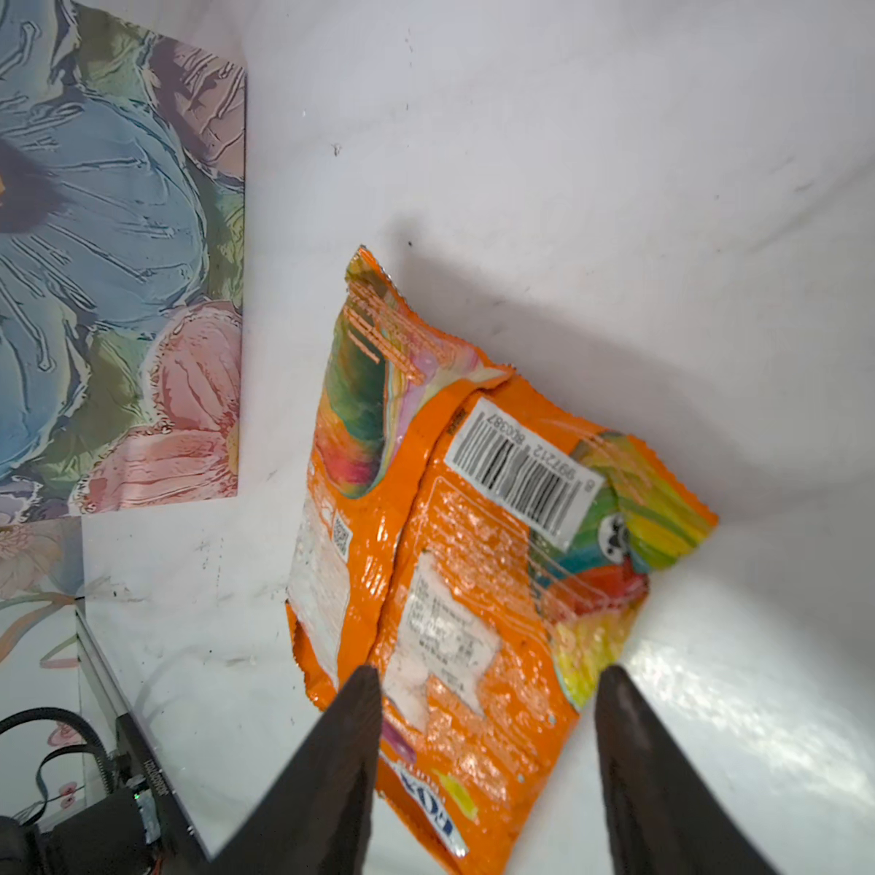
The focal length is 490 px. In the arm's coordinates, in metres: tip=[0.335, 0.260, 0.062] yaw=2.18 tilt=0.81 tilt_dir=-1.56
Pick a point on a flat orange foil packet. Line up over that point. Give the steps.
Flat orange foil packet: at (484, 577)
Spot straight below the gripper: (537, 649)
Error right in the picture ≈ -0.011 m
Error up in the picture ≈ 0.015 m
Picture right, in the arm's axes = (cos(yaw), sin(yaw)) = (cos(2.18), sin(2.18)) = (-0.572, 0.820)
Picture up, in the arm's axes = (-sin(yaw), cos(yaw)) = (-0.820, -0.572)
Move = error right × picture right + error up × picture up = -0.011 × (-0.572, 0.820) + 0.015 × (-0.820, -0.572) = (-0.006, -0.018) m
Goal = tip + move = (0.335, 0.260) + (-0.006, -0.018) = (0.329, 0.242) m
Length of the move = √((-0.006)² + (-0.018)²) = 0.019 m
Lined up before moving (within 0.02 m)? 0.019 < 0.02, so yes
